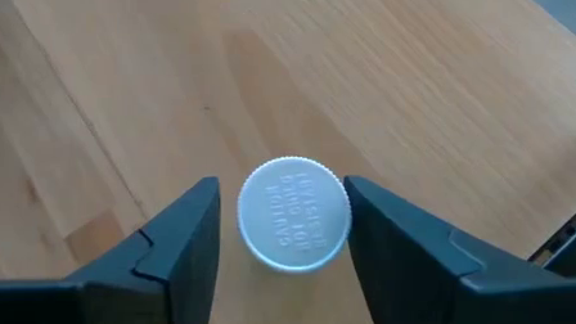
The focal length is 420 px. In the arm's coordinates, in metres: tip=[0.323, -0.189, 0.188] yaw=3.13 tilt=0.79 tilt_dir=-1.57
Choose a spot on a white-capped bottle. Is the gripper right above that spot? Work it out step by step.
White-capped bottle: pixel (292, 212)
Spot straight below the gripper: (287, 193)
Offset right in the image ~ 0.000 m
Offset up in the image ~ -0.007 m
Image right, in the arm's axes = (cos(yaw), sin(yaw)) = (cos(3.13), sin(3.13)) = (-1.000, 0.012)
Image up, in the arm's axes = (-sin(yaw), cos(yaw)) = (-0.012, -1.000)
Move = offset right * image right + offset up * image up = 0.000 * (-1.000, 0.012) + (-0.007) * (-0.012, -1.000) = (0.000, 0.007) m
New position = tip + move = (0.323, -0.189) + (0.000, 0.007) = (0.323, -0.182) m
Distance to move = sqrt(0.000**2 + 0.007**2) = 0.007 m
Lined up (within 0.02 m)? 0.007 < 0.02, so yes
